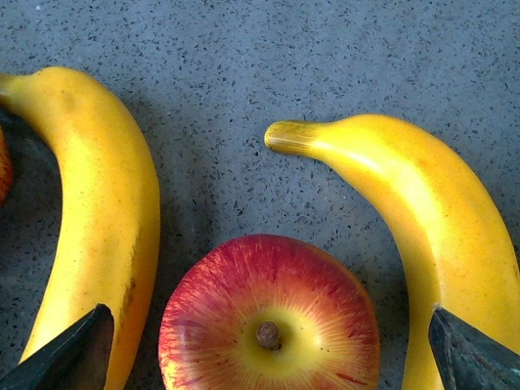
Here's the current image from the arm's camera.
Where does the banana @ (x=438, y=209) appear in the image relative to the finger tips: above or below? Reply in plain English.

The banana @ (x=438, y=209) appears above the finger tips in the image.

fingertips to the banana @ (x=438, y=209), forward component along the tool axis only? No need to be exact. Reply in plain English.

That'd be 0.06 metres.

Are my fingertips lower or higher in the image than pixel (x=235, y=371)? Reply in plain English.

In the image, the fingertips appear higher than pixel (x=235, y=371).

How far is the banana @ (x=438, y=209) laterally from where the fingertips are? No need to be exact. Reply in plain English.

Estimate: 0.07 metres to the right.

